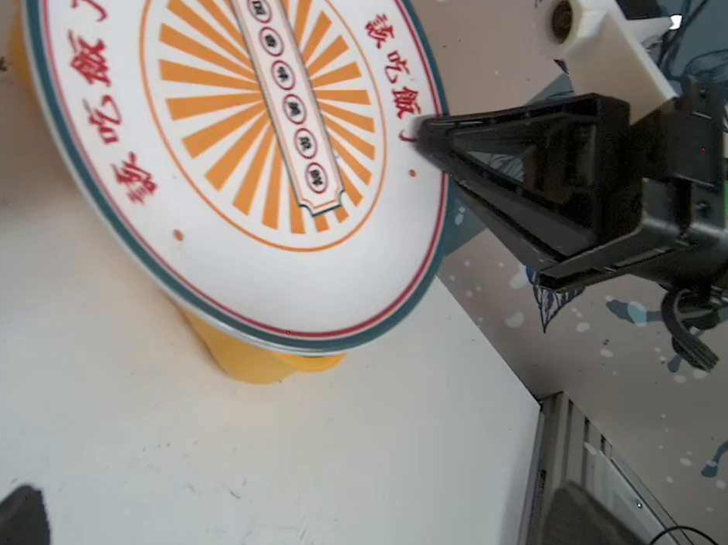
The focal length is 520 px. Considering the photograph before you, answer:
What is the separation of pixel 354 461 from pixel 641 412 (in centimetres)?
43.9

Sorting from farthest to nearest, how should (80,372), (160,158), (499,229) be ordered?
(80,372), (499,229), (160,158)

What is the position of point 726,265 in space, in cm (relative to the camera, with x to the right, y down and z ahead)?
(14.7, -0.5, 23.8)

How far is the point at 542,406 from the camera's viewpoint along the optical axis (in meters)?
0.738

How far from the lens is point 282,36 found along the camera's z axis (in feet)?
0.615

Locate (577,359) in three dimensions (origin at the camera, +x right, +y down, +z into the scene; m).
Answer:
(0.258, 0.096, 0.705)

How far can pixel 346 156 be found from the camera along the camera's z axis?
205 mm

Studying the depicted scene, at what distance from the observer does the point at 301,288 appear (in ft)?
0.567

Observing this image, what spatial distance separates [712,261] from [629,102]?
69 mm

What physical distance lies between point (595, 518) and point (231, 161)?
4.92 inches

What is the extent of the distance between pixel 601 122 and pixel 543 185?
0.034 m

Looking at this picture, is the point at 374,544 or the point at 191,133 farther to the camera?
the point at 374,544

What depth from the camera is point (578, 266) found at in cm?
24.0

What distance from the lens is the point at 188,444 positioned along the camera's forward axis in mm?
330

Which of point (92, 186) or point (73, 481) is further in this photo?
point (73, 481)

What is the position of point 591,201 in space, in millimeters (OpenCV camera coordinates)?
(90, -28, 223)

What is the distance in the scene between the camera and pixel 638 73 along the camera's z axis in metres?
0.246

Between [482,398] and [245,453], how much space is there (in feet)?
1.026

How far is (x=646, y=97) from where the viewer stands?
242 mm

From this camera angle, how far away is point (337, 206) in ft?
0.645

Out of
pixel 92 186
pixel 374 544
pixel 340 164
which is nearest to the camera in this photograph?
pixel 92 186

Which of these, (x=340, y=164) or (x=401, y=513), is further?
(x=401, y=513)
